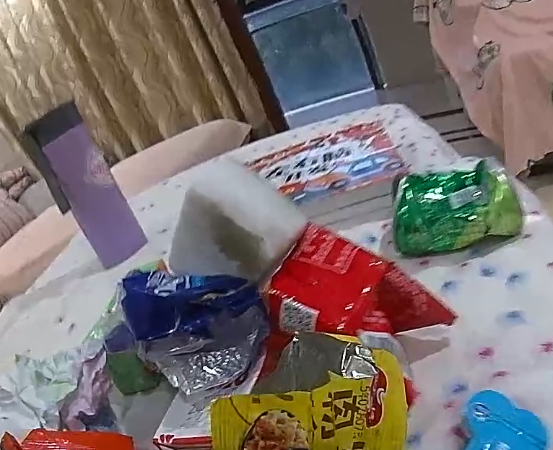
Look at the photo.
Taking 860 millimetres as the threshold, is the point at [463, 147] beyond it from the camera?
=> Yes.
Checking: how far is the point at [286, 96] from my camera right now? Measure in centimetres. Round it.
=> I'd say 379 centimetres.
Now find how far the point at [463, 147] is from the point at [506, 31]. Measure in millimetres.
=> Close to 624 millimetres.
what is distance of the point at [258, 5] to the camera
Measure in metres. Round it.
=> Approximately 3.56 metres.
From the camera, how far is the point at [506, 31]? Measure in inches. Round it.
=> I'd say 50 inches.
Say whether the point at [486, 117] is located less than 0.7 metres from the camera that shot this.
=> No.
